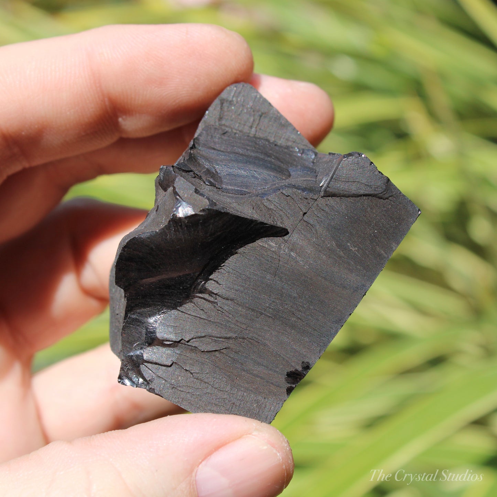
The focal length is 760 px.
As the crow flies, the point at (296, 140) to the black mineral specimen seen at (249, 260) is 30 millimeters.
Measured point to point, the point at (37, 280) and the point at (293, 140) are 70 millimeters apart.
The distance between the lens and the black mineral specimen is 132 millimeters.
Of the point at (296, 140) and the point at (6, 284), the one farther from the camera is the point at (6, 284).
Looking at the point at (293, 140) and the point at (37, 280), the one further back is the point at (37, 280).
